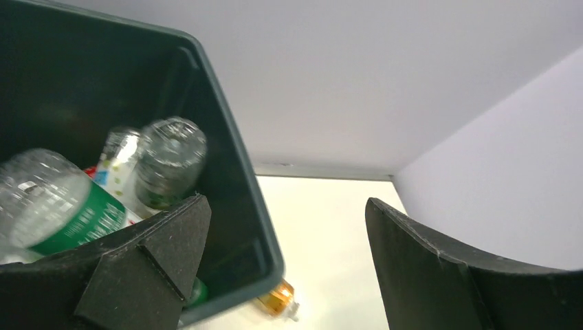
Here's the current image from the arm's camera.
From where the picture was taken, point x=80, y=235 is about eight inches away.
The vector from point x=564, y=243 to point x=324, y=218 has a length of twenty-three inches.
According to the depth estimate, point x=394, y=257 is four inches from the camera.
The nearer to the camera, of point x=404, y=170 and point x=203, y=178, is point x=203, y=178.
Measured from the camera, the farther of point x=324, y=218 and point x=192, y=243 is point x=324, y=218.
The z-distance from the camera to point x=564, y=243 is twenty-eight inches.
